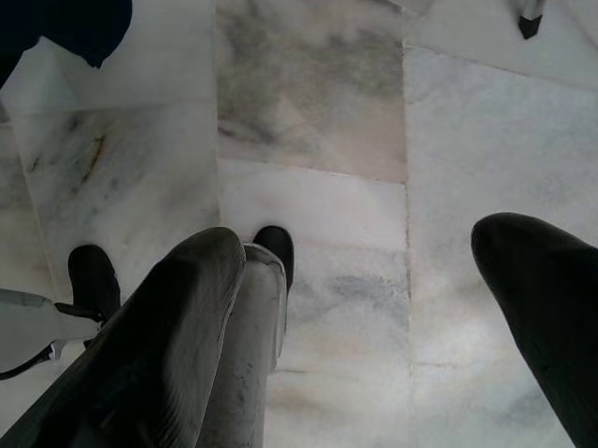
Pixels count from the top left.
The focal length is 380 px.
Operator: how far away is the surface at (134,234) from the camera in this shot
Report lengths in centimeters.
Robot: 60.7 centimetres
Operator: So how far away from us is the surface at (392,49) in this picture (centimeters)?
Robot: 59.6 centimetres
Operator: How much distance lies between the surface at (134,234) and the surface at (371,95), point to point (centimeters)?
Robot: 44.2 centimetres
Operator: Distance of the surface at (188,184) from the lens (centimeters)?
Robot: 60.3 centimetres
Operator: How far back from the lens is the surface at (530,312) (centimeters)?
Robot: 7.9 centimetres
Operator: What depth would a depth sensor at the camera report for the surface at (517,79) (centimeters)?
Robot: 59.9 centimetres
